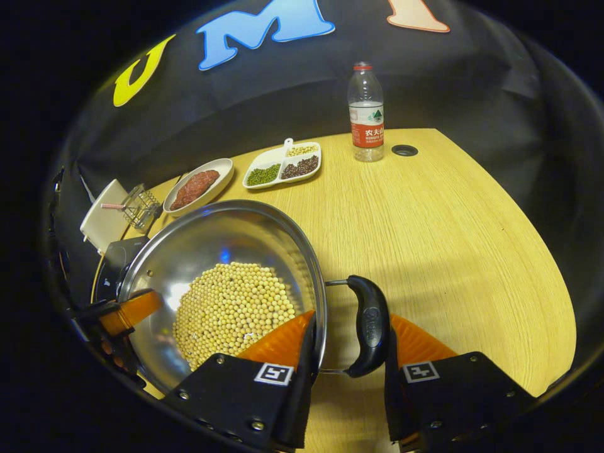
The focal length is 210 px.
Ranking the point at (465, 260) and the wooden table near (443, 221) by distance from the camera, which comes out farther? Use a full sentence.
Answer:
When the point at (465, 260) and the wooden table near (443, 221) are compared by camera distance, the farther is the wooden table near (443, 221).
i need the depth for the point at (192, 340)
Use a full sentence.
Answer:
Along the camera's viewing axis, the point at (192, 340) is 175 mm out.
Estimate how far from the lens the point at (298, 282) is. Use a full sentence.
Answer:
Relative to the camera, the point at (298, 282) sits at a depth of 182 mm.
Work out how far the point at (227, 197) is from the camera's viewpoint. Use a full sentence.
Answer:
The camera is separated from the point at (227, 197) by 393 mm.
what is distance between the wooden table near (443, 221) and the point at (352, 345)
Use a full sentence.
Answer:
Taking depth into account, the wooden table near (443, 221) and the point at (352, 345) are 194 mm apart.
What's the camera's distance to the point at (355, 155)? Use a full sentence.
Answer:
The camera depth at the point at (355, 155) is 353 mm.
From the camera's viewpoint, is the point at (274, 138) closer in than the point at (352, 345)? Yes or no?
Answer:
No
